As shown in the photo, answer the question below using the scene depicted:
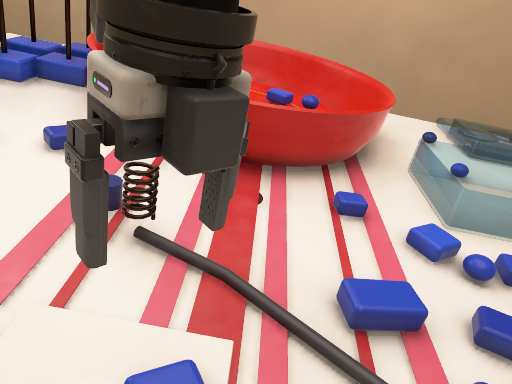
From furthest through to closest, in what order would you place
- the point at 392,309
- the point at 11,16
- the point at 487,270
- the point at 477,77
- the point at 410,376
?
the point at 477,77, the point at 11,16, the point at 487,270, the point at 392,309, the point at 410,376

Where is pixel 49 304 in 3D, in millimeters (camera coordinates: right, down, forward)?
(-199, 109, 393)

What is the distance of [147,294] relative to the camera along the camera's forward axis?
43.3 centimetres

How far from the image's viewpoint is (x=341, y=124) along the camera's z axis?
751mm

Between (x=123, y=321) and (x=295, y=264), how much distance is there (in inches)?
9.02

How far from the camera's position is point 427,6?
163.4 cm

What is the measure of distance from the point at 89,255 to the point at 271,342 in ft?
0.83

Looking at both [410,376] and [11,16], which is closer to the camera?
[410,376]

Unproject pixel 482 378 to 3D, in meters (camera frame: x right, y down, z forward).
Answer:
(0.234, 0.193, 0.421)

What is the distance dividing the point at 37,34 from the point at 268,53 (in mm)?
991

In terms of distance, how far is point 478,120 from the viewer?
183.1cm

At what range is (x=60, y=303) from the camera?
396 millimetres

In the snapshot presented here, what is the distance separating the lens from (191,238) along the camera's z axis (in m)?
0.53

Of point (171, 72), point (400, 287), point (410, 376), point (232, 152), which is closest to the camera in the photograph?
point (171, 72)

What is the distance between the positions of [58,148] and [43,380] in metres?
0.44

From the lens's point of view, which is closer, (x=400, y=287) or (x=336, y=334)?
(x=336, y=334)

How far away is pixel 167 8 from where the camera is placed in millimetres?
151

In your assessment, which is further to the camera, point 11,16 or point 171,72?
point 11,16

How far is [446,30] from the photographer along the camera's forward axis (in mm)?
1670

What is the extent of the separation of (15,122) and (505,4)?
1.78 m

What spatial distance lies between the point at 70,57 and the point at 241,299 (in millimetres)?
826

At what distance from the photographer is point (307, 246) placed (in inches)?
22.52

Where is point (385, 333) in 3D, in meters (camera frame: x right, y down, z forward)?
(0.144, 0.157, 0.451)
